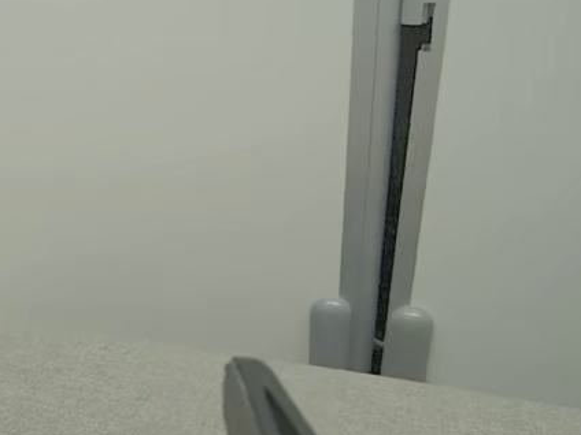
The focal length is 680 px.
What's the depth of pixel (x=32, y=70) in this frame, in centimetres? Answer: I'd say 69.3 cm.
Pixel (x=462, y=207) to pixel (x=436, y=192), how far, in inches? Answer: Around 1.0 in.
